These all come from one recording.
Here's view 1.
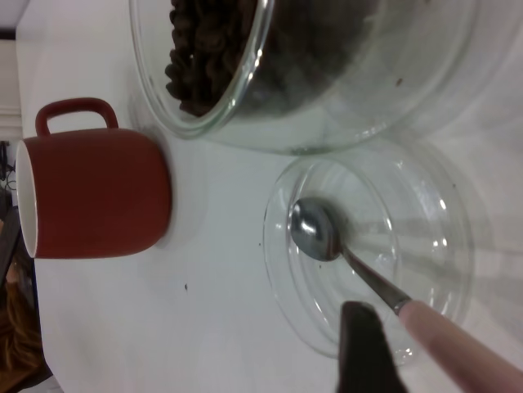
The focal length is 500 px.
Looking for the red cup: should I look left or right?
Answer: Left.
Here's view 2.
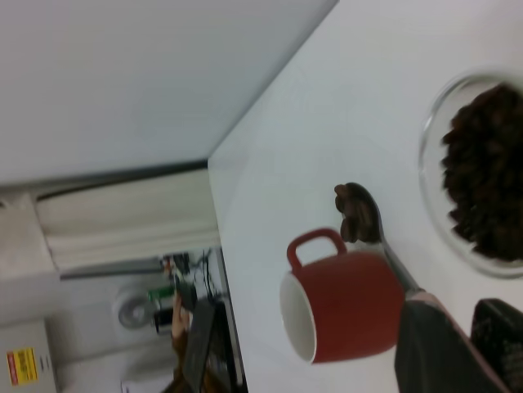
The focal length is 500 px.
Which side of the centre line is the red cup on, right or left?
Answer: Right.
